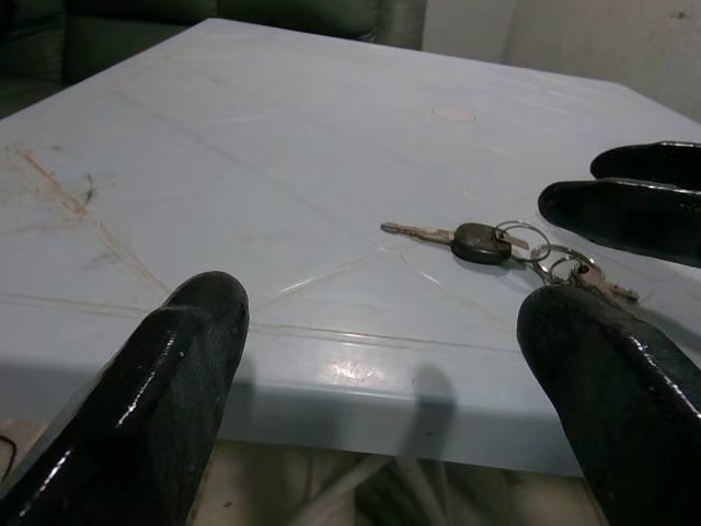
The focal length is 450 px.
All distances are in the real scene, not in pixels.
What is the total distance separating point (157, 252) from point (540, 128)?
1.506 feet

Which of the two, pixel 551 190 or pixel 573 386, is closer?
pixel 573 386

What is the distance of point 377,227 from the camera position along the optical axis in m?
0.280

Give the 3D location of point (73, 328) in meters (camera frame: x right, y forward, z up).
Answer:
(-0.117, 0.185, -0.026)

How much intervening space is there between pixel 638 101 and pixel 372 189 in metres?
0.674

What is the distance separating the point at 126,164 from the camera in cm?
30.7

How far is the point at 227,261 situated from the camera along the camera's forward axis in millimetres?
234

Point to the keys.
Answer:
(479, 240)

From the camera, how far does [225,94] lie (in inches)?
18.29

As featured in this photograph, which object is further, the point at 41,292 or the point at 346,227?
the point at 346,227

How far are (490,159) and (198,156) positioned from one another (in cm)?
25.4

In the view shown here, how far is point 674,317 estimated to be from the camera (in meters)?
0.243

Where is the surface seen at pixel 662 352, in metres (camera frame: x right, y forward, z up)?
(0.048, 0.068, -0.013)

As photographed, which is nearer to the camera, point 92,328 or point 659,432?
point 659,432

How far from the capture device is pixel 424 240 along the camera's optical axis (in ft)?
0.903

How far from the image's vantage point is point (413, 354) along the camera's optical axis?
0.198 meters

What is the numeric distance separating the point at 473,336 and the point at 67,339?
177mm

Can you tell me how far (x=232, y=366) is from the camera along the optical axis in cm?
9.4
